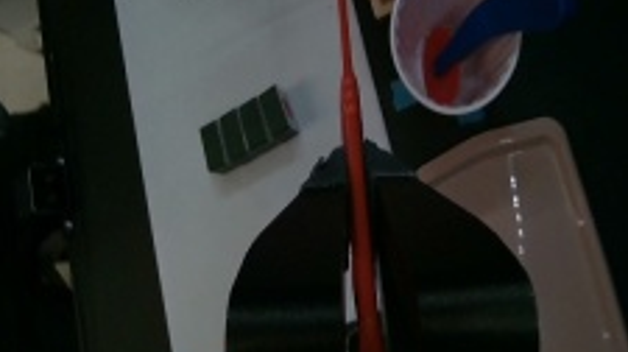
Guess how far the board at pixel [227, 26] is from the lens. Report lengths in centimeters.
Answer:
Roughly 50.9 centimeters from the viewpoint.
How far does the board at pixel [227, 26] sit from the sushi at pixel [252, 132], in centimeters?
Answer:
Around 11.9 centimeters.
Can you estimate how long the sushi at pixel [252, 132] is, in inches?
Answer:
About 3.7 inches.
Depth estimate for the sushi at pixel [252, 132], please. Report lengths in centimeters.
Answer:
Somewhere near 44.4 centimeters.
